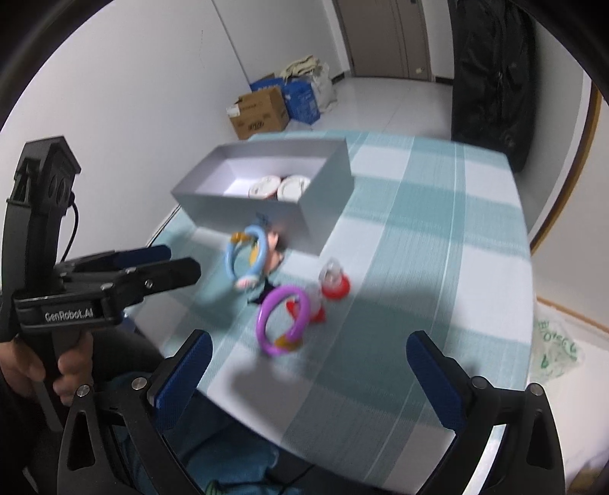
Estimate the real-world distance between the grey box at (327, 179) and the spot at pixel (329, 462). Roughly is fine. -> 21 cm
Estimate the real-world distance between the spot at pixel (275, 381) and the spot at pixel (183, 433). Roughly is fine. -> 22 cm
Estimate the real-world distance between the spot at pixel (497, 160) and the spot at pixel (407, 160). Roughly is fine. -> 14 cm
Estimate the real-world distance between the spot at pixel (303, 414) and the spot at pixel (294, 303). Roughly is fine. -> 8 cm
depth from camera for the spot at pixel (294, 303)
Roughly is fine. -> 17 cm
